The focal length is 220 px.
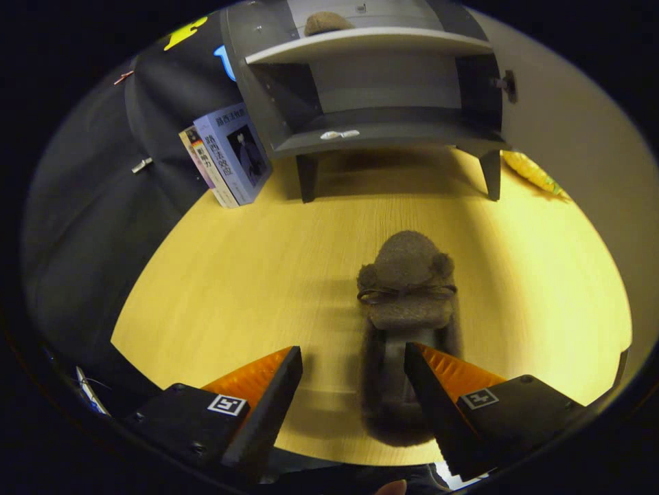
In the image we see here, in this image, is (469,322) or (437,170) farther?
(437,170)

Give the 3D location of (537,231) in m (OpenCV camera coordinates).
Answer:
(0.293, -0.031, 0.217)

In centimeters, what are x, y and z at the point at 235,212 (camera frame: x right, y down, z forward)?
(-20.4, -8.7, 45.5)

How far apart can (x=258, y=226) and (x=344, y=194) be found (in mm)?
165

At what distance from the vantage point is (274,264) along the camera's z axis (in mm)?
314

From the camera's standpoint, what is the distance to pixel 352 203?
0.358m

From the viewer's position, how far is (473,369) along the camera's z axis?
0.289ft

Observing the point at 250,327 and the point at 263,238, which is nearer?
the point at 250,327

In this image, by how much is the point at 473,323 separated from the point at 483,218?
0.176 m

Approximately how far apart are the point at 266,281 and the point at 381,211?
0.662 ft

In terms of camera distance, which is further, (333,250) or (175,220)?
(175,220)

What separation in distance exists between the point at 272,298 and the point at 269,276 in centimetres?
4.3

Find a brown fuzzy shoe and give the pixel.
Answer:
(407, 275)

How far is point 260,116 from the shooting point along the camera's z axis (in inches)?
10.00

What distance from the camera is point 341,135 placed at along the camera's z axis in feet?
0.870

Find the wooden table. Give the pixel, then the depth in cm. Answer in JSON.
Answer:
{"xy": [235, 289], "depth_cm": 30.1}

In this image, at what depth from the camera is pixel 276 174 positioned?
525 millimetres

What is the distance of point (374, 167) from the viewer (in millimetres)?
427

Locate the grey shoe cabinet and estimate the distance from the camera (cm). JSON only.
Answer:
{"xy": [379, 134], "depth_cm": 24.9}

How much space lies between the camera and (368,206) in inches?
13.51
